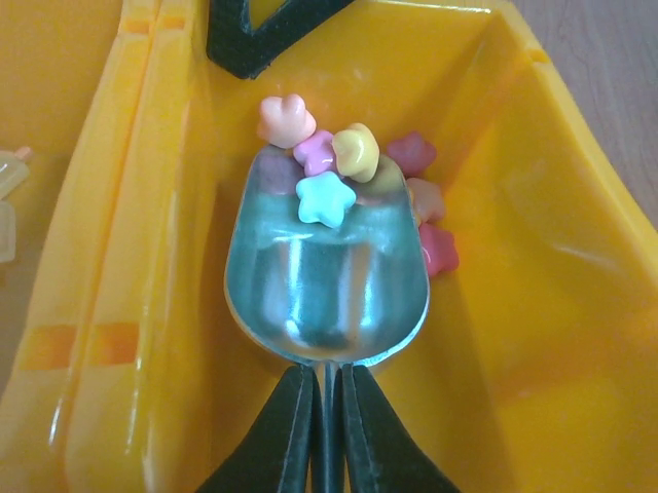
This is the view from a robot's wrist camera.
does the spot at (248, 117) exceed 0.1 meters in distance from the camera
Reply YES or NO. YES
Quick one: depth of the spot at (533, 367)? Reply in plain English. The distance from the camera to the spot at (533, 367) is 0.13 meters.
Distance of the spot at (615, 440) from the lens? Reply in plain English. The depth at the spot at (615, 440) is 0.10 meters.
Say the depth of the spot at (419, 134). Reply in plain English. Measured from the camera, the spot at (419, 134) is 0.17 meters away.
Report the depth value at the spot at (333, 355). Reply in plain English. The spot at (333, 355) has a depth from the camera of 0.10 meters.
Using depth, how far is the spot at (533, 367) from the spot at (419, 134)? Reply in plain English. Going straight from the spot at (533, 367) to the spot at (419, 134) covers 0.10 meters.
